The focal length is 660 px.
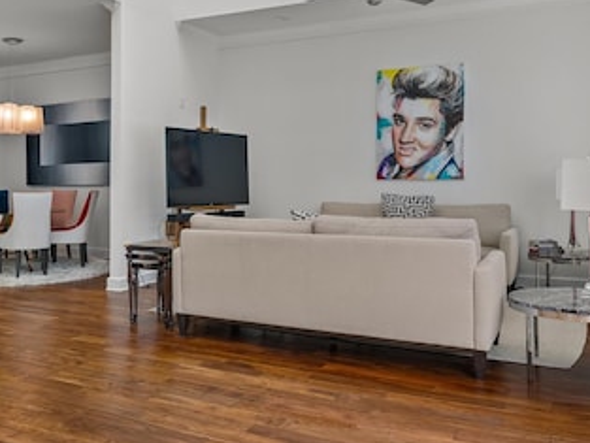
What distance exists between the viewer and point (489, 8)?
6.74m

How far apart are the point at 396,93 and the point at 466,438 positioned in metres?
4.91

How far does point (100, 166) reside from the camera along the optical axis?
339 inches

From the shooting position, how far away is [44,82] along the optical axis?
29.5 feet

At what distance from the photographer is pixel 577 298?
3477 millimetres

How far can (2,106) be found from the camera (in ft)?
26.0

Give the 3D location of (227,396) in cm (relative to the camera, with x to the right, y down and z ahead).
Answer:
(-34, 84, 320)

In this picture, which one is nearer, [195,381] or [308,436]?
[308,436]

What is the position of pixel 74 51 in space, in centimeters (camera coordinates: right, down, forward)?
(-293, -225, 839)

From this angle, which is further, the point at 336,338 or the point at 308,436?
the point at 336,338

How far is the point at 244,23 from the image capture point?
726 cm

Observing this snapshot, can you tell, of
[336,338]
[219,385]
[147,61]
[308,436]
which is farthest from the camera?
[147,61]

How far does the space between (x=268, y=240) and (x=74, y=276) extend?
11.8 ft

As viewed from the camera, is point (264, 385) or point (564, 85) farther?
point (564, 85)

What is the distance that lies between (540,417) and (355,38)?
517cm

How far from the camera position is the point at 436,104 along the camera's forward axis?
276 inches

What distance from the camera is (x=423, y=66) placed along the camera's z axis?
23.2 feet

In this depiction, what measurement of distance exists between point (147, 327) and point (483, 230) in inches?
135

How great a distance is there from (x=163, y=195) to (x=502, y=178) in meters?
3.41

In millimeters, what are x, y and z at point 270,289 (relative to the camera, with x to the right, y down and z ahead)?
(-165, 419, 4138)

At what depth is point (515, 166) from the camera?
6772 mm

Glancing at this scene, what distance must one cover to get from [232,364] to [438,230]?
137 centimetres

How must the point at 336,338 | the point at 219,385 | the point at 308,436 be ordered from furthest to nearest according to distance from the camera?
the point at 336,338 → the point at 219,385 → the point at 308,436
